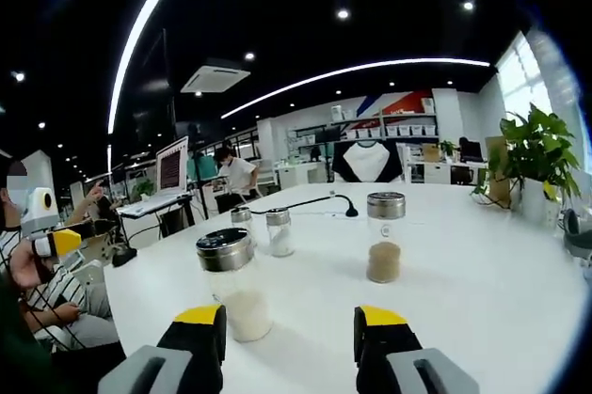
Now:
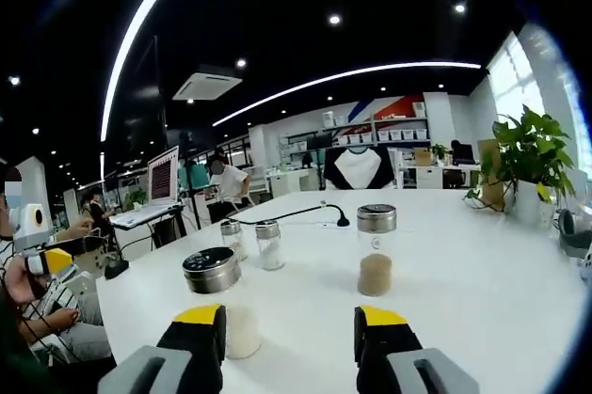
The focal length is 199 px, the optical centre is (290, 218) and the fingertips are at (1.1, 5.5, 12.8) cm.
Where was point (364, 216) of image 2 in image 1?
[374, 202]
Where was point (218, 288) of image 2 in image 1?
[231, 266]
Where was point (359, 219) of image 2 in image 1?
[369, 205]
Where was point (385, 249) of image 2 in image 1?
[394, 237]
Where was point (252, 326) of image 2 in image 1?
[262, 311]
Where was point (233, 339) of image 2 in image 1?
[243, 322]
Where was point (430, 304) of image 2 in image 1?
[437, 293]
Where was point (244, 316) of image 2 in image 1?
[254, 300]
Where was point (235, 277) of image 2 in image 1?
[248, 257]
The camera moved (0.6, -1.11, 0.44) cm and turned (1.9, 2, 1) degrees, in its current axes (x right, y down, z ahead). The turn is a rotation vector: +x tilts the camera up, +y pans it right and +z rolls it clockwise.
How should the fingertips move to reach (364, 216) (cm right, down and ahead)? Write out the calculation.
Same point in image 1: (374, 202)
Lens distortion: small
With the camera's turn undone = (374, 202) rotated by (-1.9, -2, -1) degrees = (366, 207)
Parallax in y = 207 - 216 = -9 px, too small to triangulate
Depth ≈ 23.7 cm
Right of the camera ≈ 9.4 cm
Down from the camera ≈ -0.2 cm
Offset = (right, down, depth) - fingertips = (9.4, -0.2, 23.7) - (1.1, 5.5, 12.8) = (8.3, -5.7, 10.9) cm
Is that point where the fingertips would close? no
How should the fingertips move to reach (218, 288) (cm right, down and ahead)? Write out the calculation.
Same point in image 1: (231, 266)
Lens distortion: too large to triangulate
Depth ≈ 15.2 cm
Right of the camera ≈ -6.0 cm
Down from the camera ≈ 5.9 cm
Offset = (right, down, depth) - fingertips = (-6.0, 5.9, 15.2) - (1.1, 5.5, 12.8) = (-7.1, 0.4, 2.4) cm
Is that point where the fingertips would close? no
